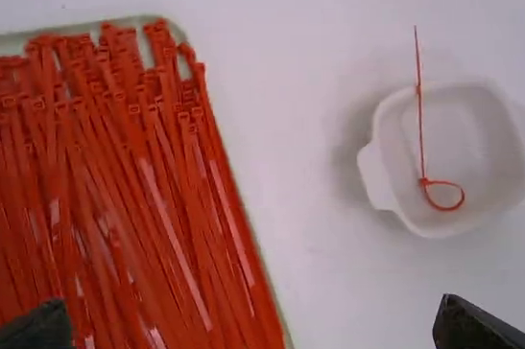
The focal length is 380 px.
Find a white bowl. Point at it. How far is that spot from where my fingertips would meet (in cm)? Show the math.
Where the fingertips would meet: at (253, 316), depth ≈ 9.5 cm
White bowl: at (481, 136), depth ≈ 42.0 cm
Forward = object depth − fingertip depth = 42.0 − 9.5 = 32.5 cm
Right of the fingertips ≈ 25.9 cm
Down from the fingertips ≈ -8.5 cm
Distance = √(forward² + right² + down²) = √(32.5² + 25.9² + (-8.5)²) = 42.4 cm
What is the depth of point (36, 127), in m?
0.27
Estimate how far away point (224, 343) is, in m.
0.29
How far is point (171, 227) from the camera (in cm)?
29.2
